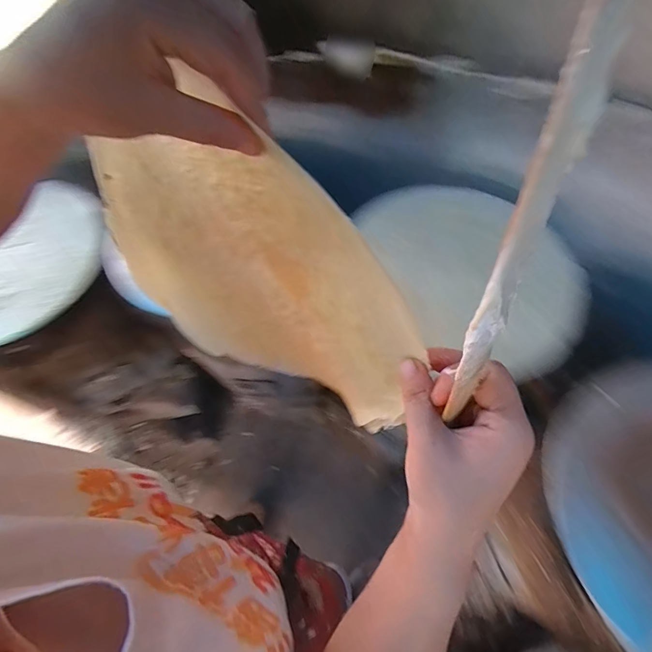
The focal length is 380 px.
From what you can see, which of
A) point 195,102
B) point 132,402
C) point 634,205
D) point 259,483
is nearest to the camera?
point 195,102

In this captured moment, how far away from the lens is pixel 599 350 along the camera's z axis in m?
0.844

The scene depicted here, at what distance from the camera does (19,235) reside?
0.760 metres

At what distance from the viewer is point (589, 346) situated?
2.801ft

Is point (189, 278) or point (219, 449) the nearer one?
point (189, 278)

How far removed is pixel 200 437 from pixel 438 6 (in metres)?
1.455

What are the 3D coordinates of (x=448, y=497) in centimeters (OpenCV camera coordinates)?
(6.7, 9.4, 20.7)

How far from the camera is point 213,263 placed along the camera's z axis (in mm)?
409

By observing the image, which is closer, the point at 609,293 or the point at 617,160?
the point at 617,160

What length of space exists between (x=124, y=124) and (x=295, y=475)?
131.5 centimetres

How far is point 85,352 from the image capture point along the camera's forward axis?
2.539 feet

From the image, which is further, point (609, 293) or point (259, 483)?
point (259, 483)

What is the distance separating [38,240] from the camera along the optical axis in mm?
773

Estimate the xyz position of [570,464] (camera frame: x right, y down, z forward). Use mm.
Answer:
(323, 183, 499)

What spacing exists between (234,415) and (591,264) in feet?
4.036

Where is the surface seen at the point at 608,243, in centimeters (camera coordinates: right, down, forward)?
(56.9, -16.7, 76.1)

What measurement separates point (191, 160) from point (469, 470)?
0.279 m

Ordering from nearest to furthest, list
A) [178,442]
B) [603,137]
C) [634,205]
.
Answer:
1. [603,137]
2. [634,205]
3. [178,442]

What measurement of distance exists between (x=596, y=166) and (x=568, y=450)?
1.687ft

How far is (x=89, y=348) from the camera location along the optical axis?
0.770 meters

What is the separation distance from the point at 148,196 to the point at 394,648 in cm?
42.9

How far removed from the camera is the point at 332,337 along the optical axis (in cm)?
33.4

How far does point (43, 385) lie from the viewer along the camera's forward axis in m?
0.803
